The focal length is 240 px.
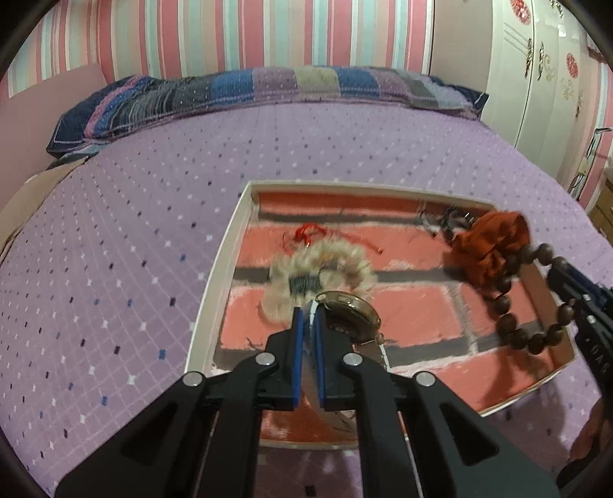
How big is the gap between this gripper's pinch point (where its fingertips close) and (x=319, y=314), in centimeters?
2.1

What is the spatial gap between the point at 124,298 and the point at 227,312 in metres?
0.118

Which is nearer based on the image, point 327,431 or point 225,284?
point 327,431

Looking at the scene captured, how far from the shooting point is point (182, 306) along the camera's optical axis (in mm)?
180

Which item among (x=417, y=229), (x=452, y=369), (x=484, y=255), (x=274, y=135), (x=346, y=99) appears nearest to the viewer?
(x=452, y=369)

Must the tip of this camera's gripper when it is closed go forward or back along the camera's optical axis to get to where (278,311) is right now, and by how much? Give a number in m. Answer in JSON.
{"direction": "forward", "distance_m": 0.034}

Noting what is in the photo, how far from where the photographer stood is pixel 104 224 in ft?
0.862

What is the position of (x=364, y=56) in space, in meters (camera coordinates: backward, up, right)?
(-1.082, 1.239, 0.369)

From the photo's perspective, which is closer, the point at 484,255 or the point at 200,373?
the point at 200,373

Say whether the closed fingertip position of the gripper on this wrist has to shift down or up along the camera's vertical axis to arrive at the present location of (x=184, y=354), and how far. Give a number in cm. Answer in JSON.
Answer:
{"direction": "down", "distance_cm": 4.3}

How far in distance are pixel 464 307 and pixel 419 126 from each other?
618 millimetres

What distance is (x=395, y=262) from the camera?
21.4 centimetres

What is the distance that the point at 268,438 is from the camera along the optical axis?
0.110 meters

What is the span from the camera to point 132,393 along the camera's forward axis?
0.386 ft

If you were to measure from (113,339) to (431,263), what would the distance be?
314 millimetres

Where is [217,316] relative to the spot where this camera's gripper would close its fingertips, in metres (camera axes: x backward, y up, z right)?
(-0.030, -0.013, -0.066)

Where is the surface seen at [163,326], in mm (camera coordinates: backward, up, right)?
(-164, -63, -120)

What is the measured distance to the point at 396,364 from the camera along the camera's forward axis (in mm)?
147

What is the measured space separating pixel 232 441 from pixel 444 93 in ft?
4.441

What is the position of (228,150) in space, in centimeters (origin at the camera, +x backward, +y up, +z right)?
(-40.5, 19.2, -15.0)

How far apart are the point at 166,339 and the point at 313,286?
127 mm

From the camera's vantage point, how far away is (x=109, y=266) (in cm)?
20.7

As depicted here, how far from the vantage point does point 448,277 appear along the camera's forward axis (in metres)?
0.202

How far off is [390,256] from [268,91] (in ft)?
2.610

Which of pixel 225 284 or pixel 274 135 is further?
pixel 274 135

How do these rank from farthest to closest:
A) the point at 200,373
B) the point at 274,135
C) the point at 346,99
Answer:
the point at 346,99
the point at 274,135
the point at 200,373

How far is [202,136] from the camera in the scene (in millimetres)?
496
